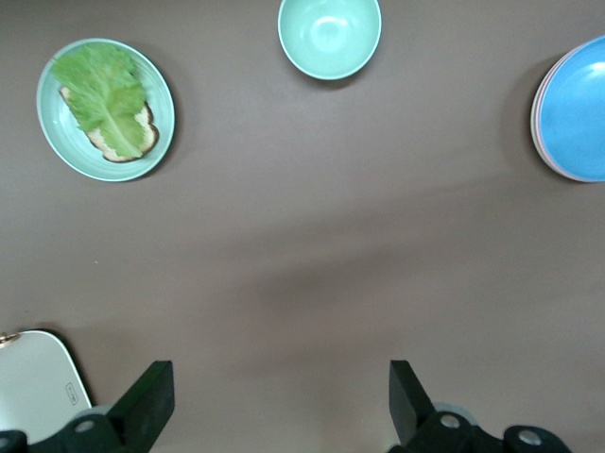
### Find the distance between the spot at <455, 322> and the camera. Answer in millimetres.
613 mm

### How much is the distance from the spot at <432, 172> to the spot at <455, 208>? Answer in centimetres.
6.8 cm

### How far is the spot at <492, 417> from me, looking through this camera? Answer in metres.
0.651 m

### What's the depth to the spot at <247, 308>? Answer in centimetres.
61.3 cm

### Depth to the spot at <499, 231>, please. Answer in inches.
22.8 in

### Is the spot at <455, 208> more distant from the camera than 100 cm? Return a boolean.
False

